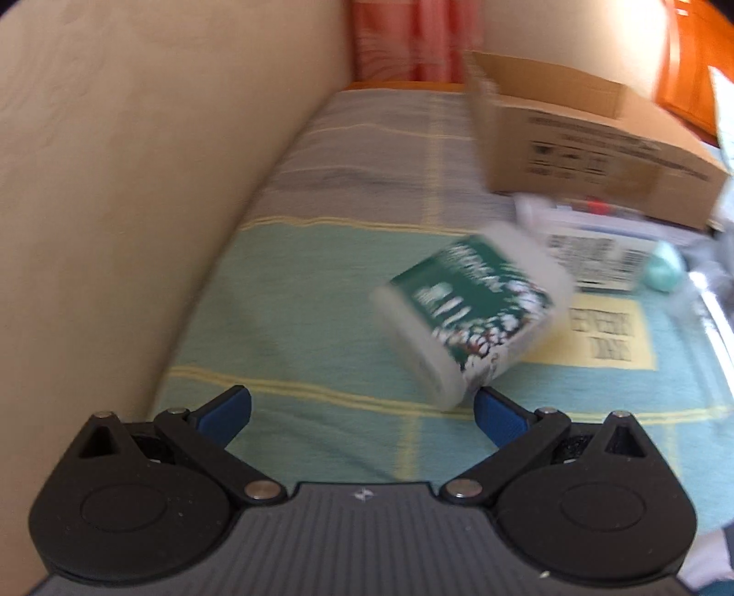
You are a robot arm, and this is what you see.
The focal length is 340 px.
Nearer to camera: the point at 182,101, or the point at 491,147? the point at 182,101
please estimate depth for the point at 265,70
In m, please. 0.254 metres
depth of the point at 430,392
In m, please. 0.152 metres
What's the camera depth reading for the point at 394,66? In m, please. 0.483 metres
Pick the nearer of the point at 644,190 and the point at 603,342. the point at 603,342
How far apart are the point at 603,342 and the point at 491,147 in real space, point to point? In m, please. 0.149 metres
